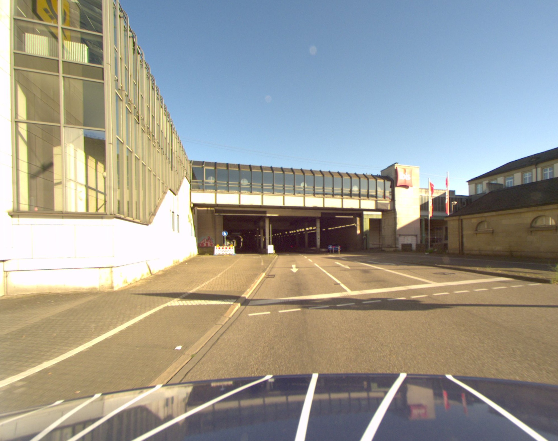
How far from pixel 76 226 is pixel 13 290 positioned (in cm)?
230

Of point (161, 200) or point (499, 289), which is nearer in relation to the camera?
point (499, 289)

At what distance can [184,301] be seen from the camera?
25.5 feet

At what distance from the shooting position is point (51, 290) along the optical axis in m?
8.49

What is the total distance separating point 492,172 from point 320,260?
4470 centimetres

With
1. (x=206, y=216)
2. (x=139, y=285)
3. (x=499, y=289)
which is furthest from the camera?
(x=206, y=216)

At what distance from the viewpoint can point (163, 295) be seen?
28.2 ft

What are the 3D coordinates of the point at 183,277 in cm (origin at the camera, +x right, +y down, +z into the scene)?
(-444, 278, 1307)

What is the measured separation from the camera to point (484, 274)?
949cm

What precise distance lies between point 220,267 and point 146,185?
7092 millimetres

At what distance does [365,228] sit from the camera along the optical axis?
39.4 meters

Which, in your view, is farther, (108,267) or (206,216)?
(206,216)

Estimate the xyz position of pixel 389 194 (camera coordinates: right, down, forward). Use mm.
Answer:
(14496, -3397, 32443)

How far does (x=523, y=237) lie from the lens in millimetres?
16408

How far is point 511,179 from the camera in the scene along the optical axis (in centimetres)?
4042

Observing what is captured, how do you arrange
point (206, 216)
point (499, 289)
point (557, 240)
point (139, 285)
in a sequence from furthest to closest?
point (206, 216), point (557, 240), point (139, 285), point (499, 289)

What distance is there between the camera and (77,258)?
8720 millimetres

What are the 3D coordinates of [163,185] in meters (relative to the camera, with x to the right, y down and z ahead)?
(-6.40, -1.93, 16.27)

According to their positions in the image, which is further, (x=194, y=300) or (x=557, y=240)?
(x=557, y=240)

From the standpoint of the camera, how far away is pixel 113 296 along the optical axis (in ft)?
28.1

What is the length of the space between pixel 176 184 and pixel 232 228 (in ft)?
117

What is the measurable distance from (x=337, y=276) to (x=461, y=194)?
145 feet

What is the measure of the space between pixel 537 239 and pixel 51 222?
83.1 ft
